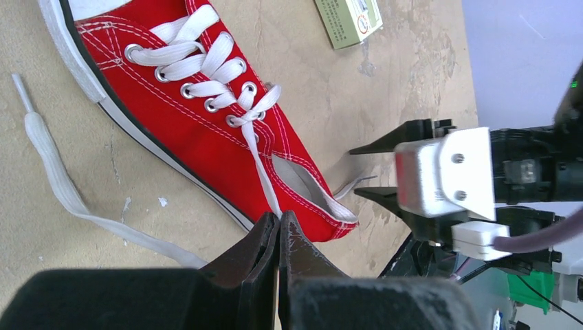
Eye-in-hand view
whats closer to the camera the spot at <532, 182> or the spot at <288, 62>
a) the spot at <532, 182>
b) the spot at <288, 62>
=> a
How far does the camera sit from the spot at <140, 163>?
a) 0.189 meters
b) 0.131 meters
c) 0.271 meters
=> a
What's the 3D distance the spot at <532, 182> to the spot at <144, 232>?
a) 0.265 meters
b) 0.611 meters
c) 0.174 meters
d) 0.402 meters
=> a
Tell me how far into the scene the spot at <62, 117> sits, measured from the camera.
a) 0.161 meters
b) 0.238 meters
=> a
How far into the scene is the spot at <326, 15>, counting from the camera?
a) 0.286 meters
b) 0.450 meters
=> a
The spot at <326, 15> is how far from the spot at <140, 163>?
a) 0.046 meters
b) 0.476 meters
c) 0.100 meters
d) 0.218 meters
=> d
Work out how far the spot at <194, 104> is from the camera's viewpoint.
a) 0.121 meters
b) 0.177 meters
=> b
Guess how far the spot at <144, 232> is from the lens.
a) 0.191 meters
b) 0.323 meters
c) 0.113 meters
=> a
